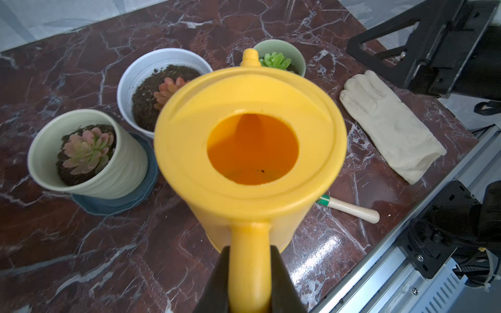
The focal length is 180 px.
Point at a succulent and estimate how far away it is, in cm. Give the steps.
Pixel: (86, 149)
Opposite edges: (86, 173), (89, 130)
Apparent span = √((89 - 86)² + (173 - 130)²) = 43 px
Physical span ≈ 5.5 cm
Depth = focal length × physical span / apparent span = 180 × 5.5 / 43 = 23.0 cm
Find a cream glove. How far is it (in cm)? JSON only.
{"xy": [407, 145], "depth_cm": 38.5}
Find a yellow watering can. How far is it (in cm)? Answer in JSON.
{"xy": [277, 115], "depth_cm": 8.8}
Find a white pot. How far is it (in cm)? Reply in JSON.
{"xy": [120, 176], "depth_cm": 24.6}
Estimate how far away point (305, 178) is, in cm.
7.0
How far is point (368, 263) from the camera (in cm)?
30.6
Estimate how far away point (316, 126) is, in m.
0.083
